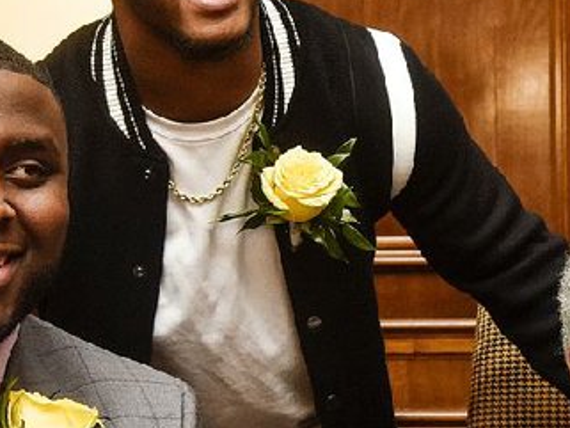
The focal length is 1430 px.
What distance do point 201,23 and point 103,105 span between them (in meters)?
0.27

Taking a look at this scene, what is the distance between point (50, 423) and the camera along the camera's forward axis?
6.48ft

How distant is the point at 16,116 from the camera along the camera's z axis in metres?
1.95

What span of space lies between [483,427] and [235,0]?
1.05m

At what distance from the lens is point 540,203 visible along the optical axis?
13.0ft

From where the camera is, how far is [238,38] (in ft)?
7.73

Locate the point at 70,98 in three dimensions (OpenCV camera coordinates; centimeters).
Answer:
(-38, -20, 253)

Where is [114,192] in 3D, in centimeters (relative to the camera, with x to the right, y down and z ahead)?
(-29, -4, 247)

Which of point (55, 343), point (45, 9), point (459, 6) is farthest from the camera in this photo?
point (459, 6)

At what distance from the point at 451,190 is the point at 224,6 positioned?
611mm

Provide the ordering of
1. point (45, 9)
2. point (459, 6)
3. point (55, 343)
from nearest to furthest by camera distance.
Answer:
1. point (55, 343)
2. point (45, 9)
3. point (459, 6)

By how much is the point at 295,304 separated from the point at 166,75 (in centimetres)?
46

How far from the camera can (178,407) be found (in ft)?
7.13

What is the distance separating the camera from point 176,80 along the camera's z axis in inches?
97.2

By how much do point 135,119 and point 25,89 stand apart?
522 mm

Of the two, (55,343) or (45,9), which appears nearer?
(55,343)

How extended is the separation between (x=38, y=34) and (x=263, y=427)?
3.85ft

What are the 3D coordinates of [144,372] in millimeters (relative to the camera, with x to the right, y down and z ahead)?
(-219, 247, 2230)

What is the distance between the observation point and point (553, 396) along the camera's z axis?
2839 mm

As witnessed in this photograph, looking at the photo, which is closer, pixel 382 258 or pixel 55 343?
pixel 55 343

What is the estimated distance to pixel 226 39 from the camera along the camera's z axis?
2.35 m

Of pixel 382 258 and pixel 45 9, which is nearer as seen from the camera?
pixel 45 9

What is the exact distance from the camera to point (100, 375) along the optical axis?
219 centimetres
